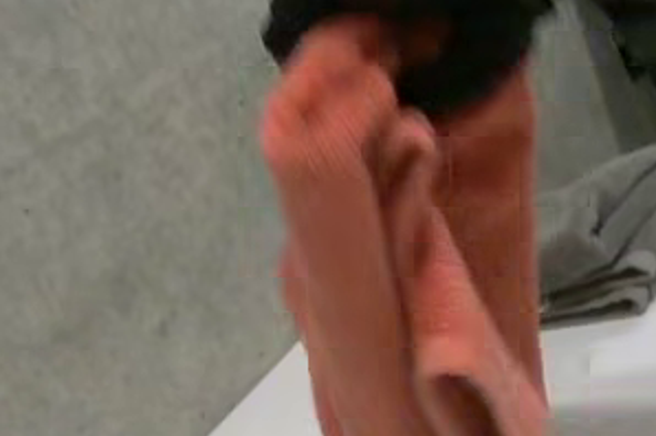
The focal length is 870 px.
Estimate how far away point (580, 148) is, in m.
1.587
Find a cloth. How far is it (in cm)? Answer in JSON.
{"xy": [615, 225], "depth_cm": 61.9}
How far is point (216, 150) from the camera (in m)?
0.909
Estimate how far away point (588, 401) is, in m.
0.545
